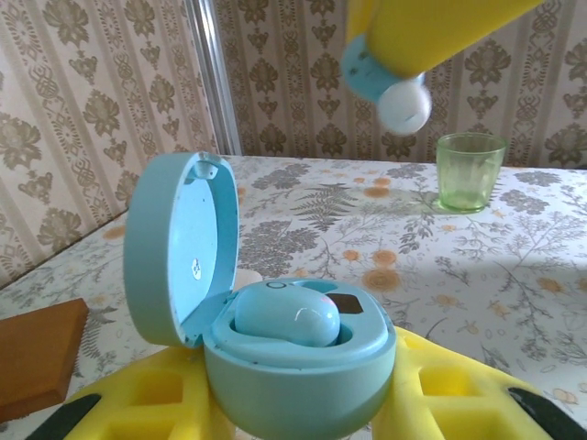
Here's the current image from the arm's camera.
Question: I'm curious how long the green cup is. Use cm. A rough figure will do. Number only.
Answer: 11

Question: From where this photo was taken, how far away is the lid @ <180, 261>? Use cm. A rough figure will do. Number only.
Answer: 8

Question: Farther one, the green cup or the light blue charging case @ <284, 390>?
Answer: green cup

